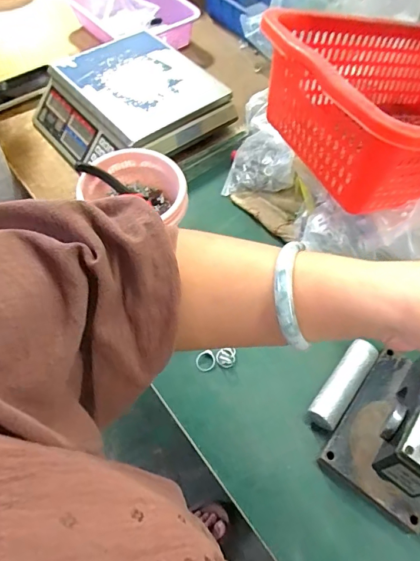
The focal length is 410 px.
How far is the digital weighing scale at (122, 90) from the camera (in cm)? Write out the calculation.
Edge pixels: (39, 133), (212, 76)
Real size ≈ 35.6 cm
Apparent size = sqrt((212 - 39)^2 + (133 - 76)^2) = 182 px
Depth = focal length * real size / apparent size = 410 * 35.6 / 182 = 80.2 cm
